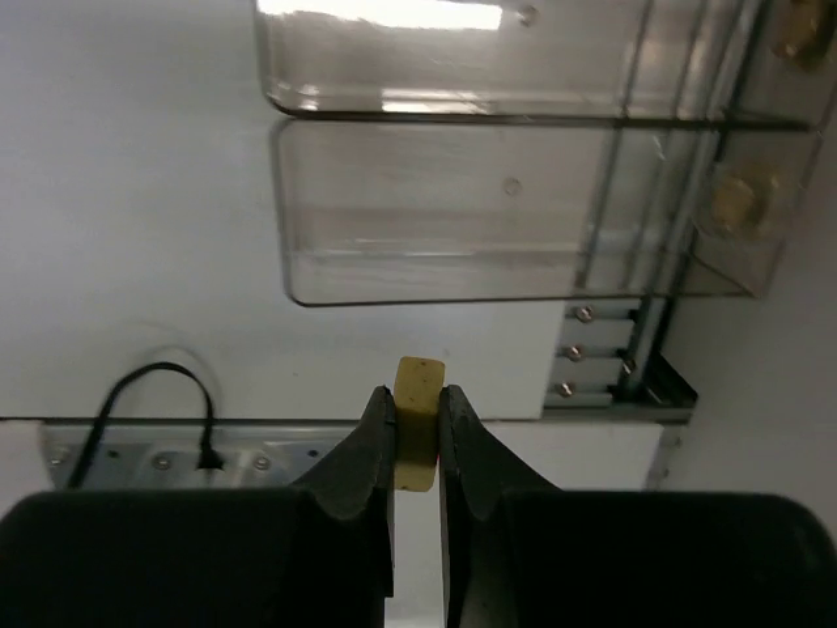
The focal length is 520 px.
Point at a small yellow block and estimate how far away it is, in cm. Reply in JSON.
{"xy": [420, 380], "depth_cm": 14.1}
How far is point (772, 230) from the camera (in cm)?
24.5
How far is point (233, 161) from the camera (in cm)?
25.1
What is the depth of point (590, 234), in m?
0.293
